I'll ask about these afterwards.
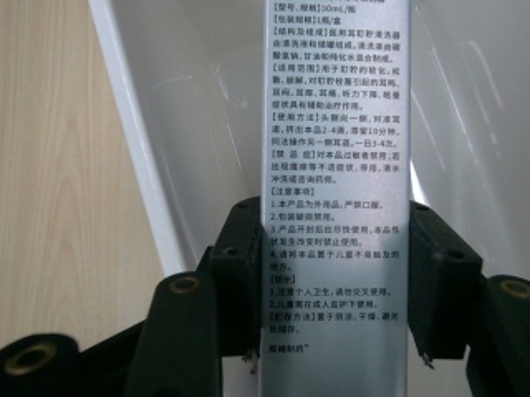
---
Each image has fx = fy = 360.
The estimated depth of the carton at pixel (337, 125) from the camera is 7.3 cm.
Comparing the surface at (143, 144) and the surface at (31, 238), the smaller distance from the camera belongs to the surface at (143, 144).
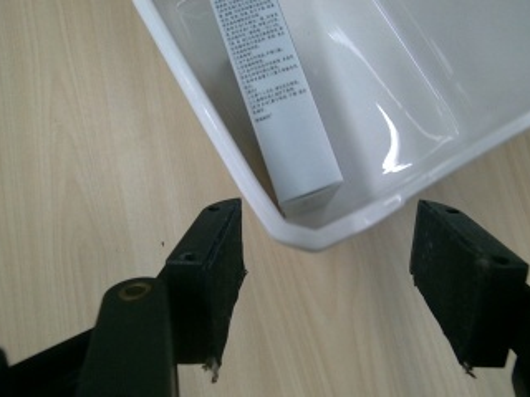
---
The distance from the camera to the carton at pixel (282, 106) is 18.9 cm.
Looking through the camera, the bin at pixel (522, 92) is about 21.3 cm away.
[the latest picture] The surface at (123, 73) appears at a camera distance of 29.3 cm.
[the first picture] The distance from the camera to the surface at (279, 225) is 7.4 cm.
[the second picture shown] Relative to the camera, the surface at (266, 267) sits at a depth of 26.8 cm.
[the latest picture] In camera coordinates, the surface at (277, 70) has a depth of 19.3 cm.
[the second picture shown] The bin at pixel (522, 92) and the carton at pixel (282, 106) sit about 15.5 cm from each other.
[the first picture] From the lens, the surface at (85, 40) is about 26.7 cm away.
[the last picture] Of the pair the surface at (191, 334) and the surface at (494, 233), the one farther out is the surface at (494, 233).
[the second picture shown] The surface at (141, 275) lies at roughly 27.1 cm from the camera.
